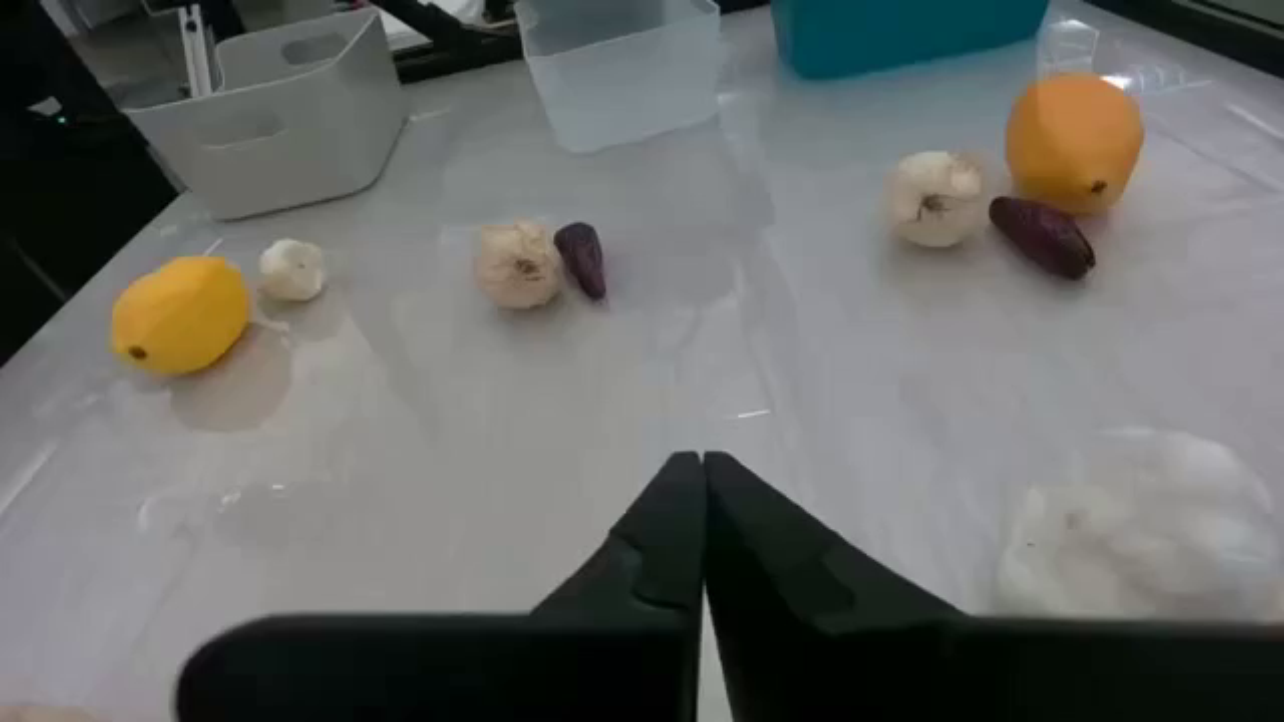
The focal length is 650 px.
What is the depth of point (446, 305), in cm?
33.1
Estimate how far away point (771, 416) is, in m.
0.236
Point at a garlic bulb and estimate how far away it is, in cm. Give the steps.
Pixel: (937, 179)
Opposite edges: (936, 151), (936, 245)
Apparent span = 245 - 151 = 94 px
True span ~ 4.0 cm
Depth = focal length * true span / apparent span = 650 * 4.0 / 94 = 27.7 cm
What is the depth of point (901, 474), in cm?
20.8
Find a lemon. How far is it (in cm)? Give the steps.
Pixel: (181, 311)
Opposite edges: (180, 257), (180, 372)
Apparent span = 372 - 257 = 115 px
True span ~ 5.5 cm
Depth = focal length * true span / apparent span = 650 * 5.5 / 115 = 31.1 cm
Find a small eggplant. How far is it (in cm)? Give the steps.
Pixel: (1040, 229)
Opposite edges: (1026, 255), (1060, 211)
Apparent span = sqrt((1060 - 1026)**2 + (255 - 211)**2) = 56 px
True span ~ 2.2 cm
Depth = focal length * true span / apparent span = 650 * 2.2 / 56 = 25.5 cm
